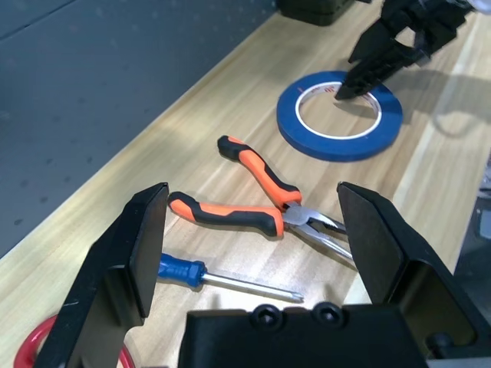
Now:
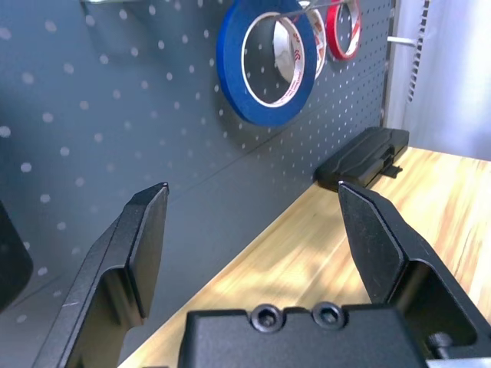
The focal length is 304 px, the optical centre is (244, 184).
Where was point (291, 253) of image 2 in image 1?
[249, 86]
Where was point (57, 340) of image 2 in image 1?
on the gripper
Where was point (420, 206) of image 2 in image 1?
hidden
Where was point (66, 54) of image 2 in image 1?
out of view
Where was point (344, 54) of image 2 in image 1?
out of view
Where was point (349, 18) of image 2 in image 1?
out of view
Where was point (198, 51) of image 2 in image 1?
out of view
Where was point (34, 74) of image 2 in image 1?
out of view
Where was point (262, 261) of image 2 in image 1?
[217, 95]
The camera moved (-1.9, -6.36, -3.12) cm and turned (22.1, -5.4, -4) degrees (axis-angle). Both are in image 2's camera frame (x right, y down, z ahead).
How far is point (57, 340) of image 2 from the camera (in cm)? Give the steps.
In image 1: it moves with the camera, so can't triangulate
Depth ≈ 6.1 cm
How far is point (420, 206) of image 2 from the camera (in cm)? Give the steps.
In image 1: hidden, so can't triangulate
Depth ≈ 48.2 cm
